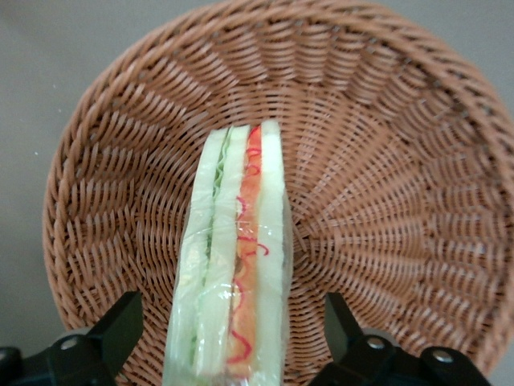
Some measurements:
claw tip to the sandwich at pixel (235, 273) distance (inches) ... 1.3
